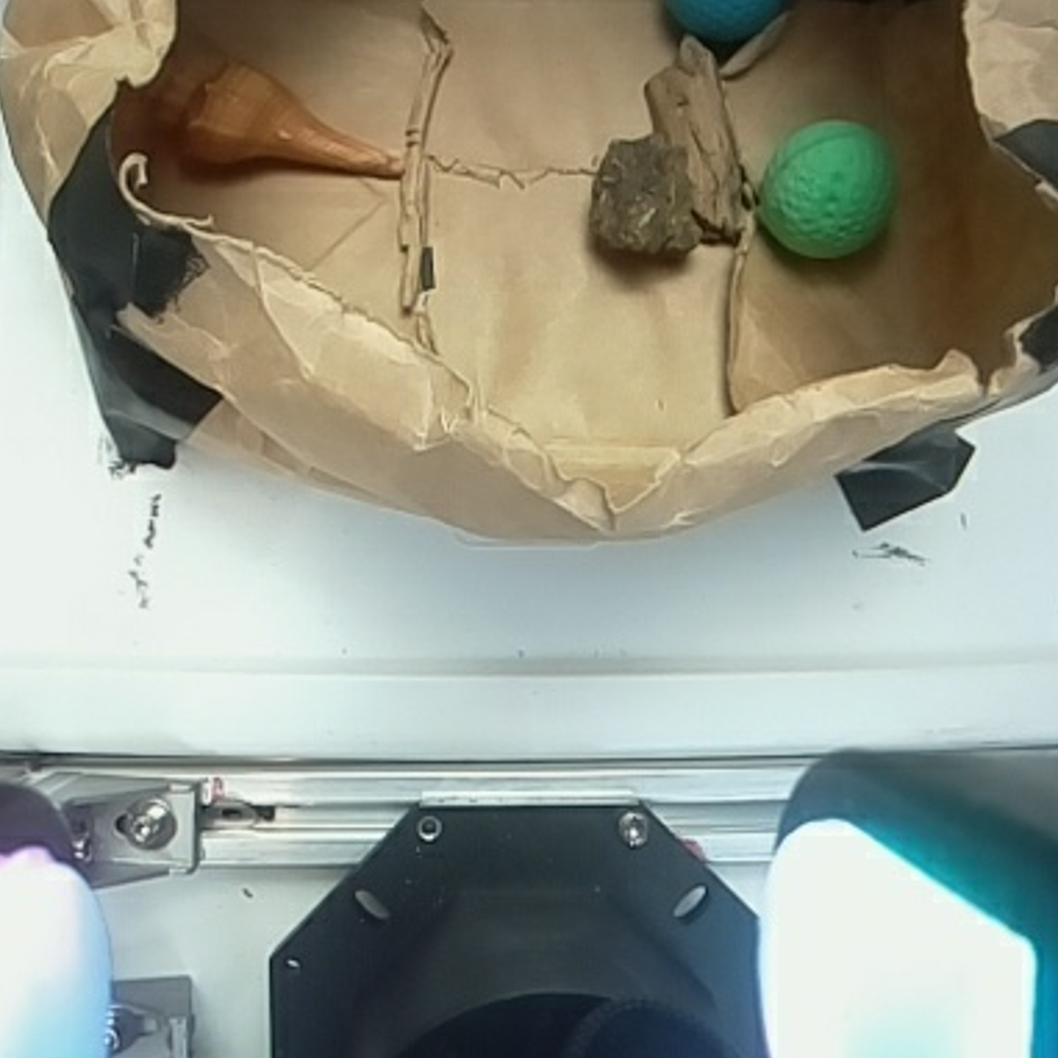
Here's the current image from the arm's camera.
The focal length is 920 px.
Putting the green ball and the white platform in a lunchbox without changing their sideways order in the image, on which side does the green ball end up: left or right? right
Scanning the image column by column from left to right, which do you reach first, the white platform or the green ball? the white platform
